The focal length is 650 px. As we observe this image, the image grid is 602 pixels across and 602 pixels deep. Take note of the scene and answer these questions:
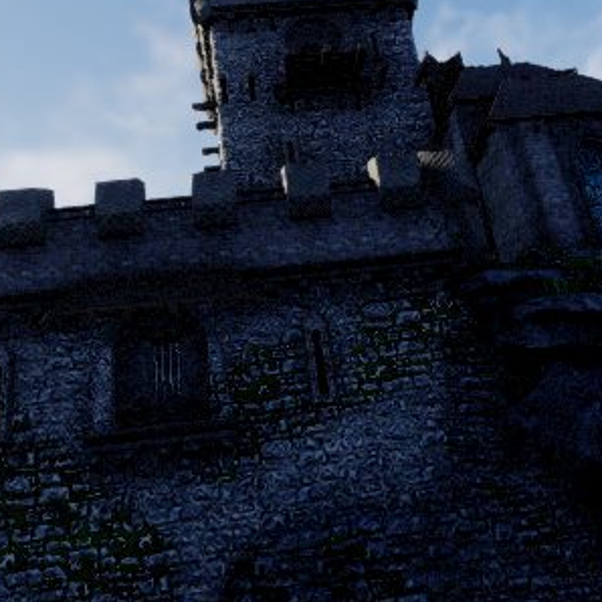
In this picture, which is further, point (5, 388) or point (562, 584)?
point (5, 388)

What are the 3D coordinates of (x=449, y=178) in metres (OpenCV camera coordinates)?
(4.87, -4.09, 20.91)

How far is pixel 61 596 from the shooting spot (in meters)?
17.4

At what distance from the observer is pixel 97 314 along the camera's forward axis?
18.8 meters

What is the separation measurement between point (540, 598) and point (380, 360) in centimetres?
718

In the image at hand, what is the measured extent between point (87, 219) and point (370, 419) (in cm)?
1066

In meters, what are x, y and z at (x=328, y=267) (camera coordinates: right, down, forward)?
(0.85, -1.13, 20.14)

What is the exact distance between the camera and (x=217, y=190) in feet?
66.2

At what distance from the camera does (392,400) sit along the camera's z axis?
63.3 feet

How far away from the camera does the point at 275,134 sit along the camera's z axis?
28.4 meters

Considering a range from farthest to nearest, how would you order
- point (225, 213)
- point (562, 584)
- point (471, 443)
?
1. point (225, 213)
2. point (471, 443)
3. point (562, 584)

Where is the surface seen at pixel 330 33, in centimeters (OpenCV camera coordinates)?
(144, -1326, 3059)

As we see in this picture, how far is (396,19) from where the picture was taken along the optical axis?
30.8m

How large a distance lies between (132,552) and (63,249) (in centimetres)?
894

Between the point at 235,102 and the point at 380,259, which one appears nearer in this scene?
the point at 380,259

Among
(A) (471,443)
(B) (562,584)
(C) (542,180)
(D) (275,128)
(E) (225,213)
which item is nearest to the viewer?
(B) (562,584)

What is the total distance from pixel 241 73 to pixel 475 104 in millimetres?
10905

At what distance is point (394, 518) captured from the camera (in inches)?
711

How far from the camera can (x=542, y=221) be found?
21.2 metres

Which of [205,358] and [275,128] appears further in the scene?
[275,128]

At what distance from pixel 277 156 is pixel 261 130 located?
5.10 feet

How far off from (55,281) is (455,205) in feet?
42.0

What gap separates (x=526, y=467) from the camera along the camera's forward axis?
60.5ft
